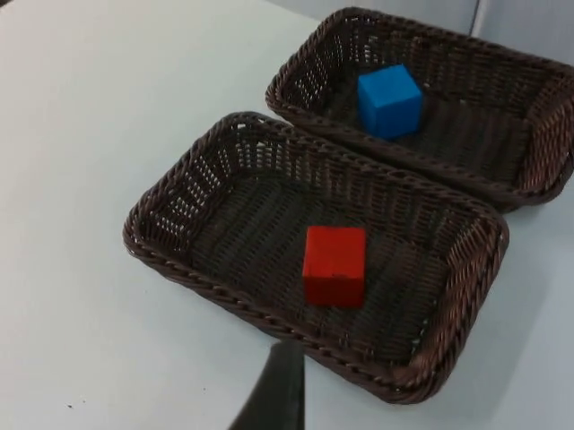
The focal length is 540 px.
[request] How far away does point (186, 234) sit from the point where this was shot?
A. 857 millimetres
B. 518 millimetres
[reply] B
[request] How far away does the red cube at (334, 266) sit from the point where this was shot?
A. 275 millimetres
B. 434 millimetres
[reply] B
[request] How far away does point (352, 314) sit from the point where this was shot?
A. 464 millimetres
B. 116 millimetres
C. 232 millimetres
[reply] A
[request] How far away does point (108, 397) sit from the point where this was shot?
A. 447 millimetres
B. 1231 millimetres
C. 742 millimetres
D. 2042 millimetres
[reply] A
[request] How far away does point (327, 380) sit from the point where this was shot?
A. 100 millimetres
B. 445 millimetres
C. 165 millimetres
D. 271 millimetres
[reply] B
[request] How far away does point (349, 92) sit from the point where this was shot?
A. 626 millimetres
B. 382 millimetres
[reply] A
